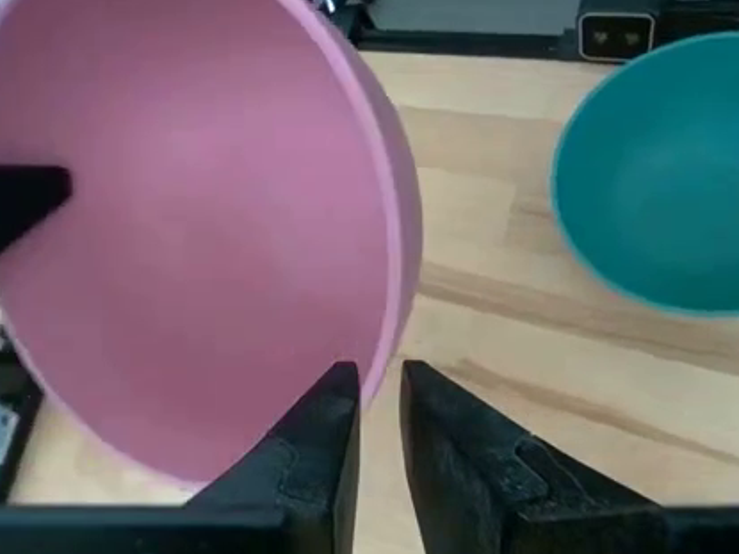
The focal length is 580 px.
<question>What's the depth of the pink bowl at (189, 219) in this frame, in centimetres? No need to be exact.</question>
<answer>roughly 20 cm</answer>
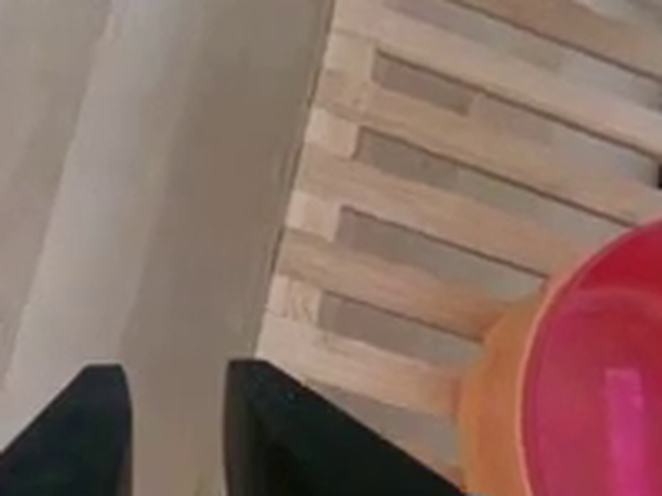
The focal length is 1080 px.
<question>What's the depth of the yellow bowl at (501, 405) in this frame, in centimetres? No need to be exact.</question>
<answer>roughly 31 cm</answer>
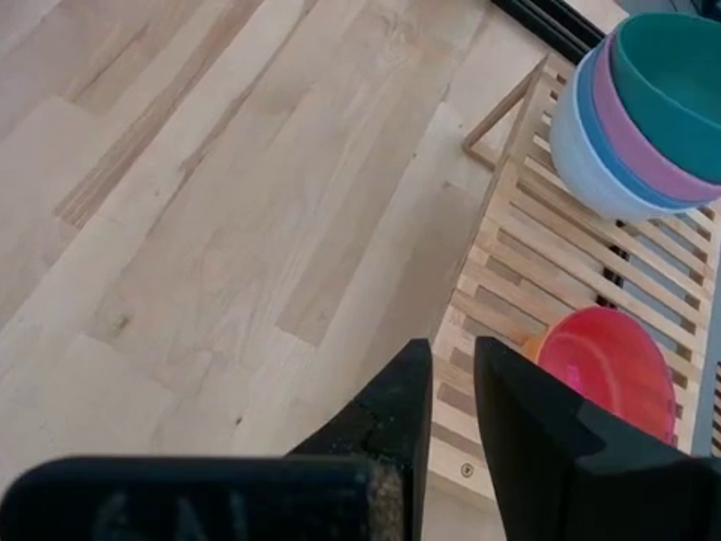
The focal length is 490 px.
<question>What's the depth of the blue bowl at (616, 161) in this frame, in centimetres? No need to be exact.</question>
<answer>roughly 33 cm</answer>
